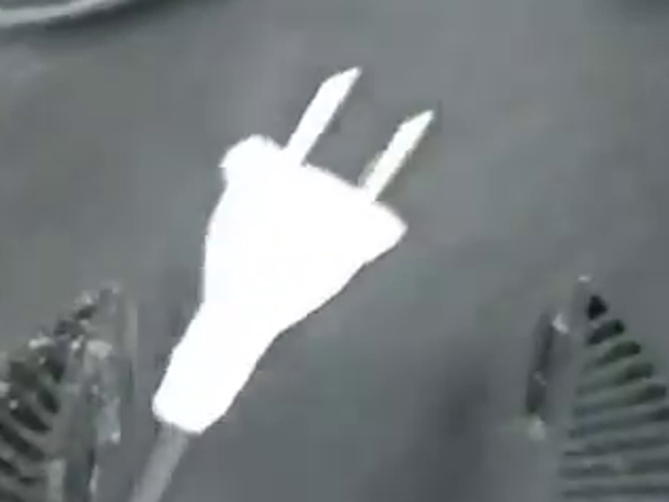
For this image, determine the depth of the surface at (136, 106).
That's 126 millimeters.
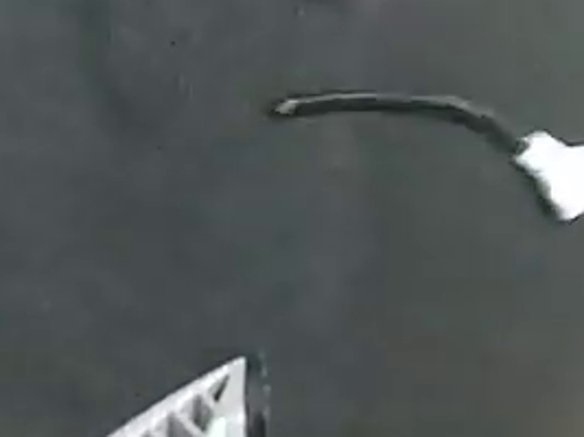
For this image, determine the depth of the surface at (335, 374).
That's 262 millimeters.
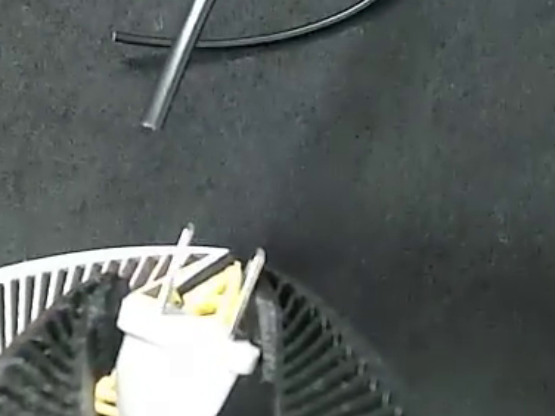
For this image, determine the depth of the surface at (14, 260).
That's 232 millimeters.
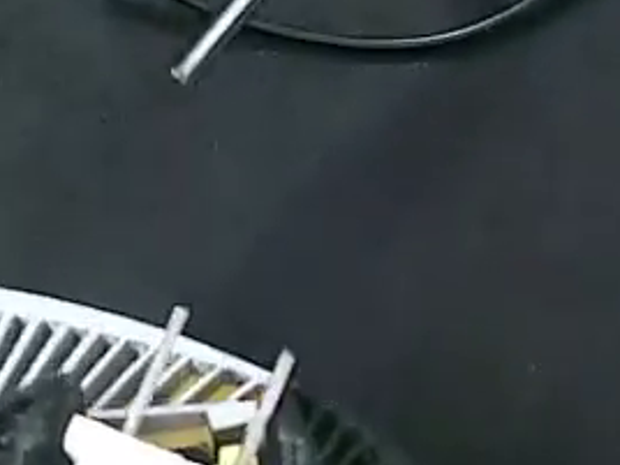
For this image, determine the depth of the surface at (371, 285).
That's 261 millimeters.
